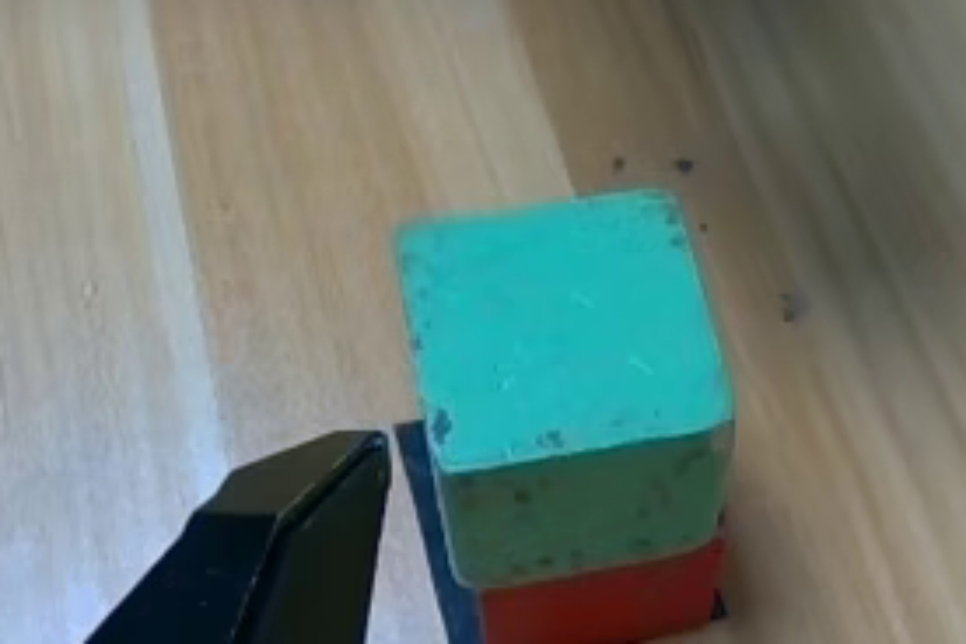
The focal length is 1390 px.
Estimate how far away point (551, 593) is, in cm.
21.7
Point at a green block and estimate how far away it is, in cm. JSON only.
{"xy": [579, 400], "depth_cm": 18.9}
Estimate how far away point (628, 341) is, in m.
0.194
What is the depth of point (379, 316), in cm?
27.0
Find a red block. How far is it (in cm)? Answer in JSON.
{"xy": [663, 596], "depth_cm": 22.6}
